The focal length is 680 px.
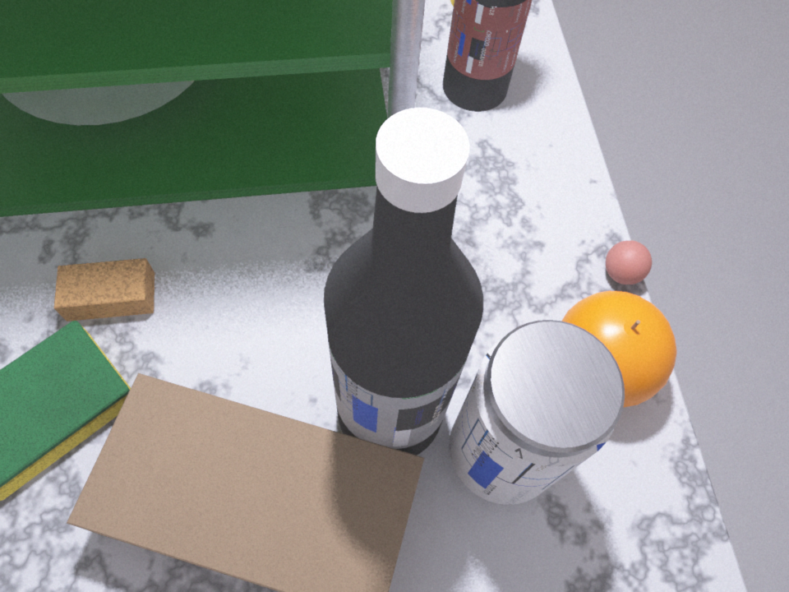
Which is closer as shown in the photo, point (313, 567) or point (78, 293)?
point (313, 567)

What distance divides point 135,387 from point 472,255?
27.0 cm

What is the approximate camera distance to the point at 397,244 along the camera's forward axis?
25.0cm

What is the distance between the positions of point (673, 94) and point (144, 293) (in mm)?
1529

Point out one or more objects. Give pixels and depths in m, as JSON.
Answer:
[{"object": "bottle", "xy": [404, 290], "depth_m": 0.274}, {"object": "jar", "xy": [535, 411], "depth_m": 0.340}]

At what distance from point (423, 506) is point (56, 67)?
0.368 m

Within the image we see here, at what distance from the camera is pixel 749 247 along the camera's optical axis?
4.862 ft

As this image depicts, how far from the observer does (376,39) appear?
0.445 metres

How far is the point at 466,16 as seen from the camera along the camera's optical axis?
1.732 feet

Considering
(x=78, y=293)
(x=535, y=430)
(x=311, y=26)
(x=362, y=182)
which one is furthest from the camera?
(x=362, y=182)

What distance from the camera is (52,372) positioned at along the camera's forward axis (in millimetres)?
467

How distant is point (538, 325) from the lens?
0.360 meters

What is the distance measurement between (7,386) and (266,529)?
0.685 ft

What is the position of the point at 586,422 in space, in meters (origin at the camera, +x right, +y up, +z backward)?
(0.095, -0.062, -0.338)

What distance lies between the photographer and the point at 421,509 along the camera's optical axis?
0.462 metres

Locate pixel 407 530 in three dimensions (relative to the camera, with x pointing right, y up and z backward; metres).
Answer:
(0.008, -0.156, -0.456)

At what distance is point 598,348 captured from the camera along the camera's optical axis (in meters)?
0.356

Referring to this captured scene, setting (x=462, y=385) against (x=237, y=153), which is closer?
(x=462, y=385)
